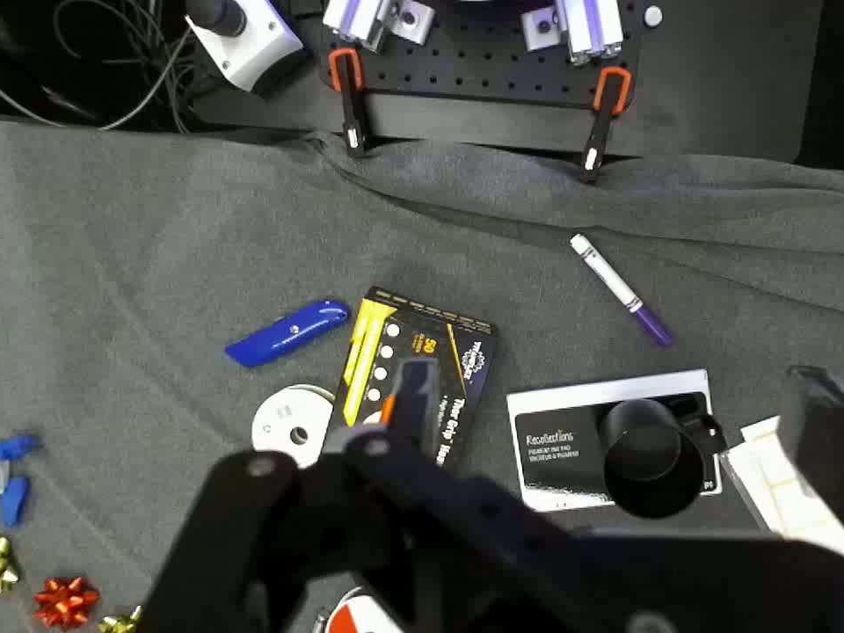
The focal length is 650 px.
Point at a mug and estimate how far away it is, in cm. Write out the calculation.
Position in the image: (651, 453)
Edges: (648, 399), (658, 518)
Size in pixels = √((658 - 648)² + (518 - 399)²) = 119 px
True size ≈ 10.6 cm
Distance from the camera = focal length × true size / size in pixels = 650 × 10.6 / 119 = 57.9 cm
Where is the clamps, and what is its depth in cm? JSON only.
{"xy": [600, 133], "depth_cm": 60.6}
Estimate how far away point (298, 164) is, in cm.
66.5
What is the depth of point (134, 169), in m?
0.69
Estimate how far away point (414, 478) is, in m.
0.11
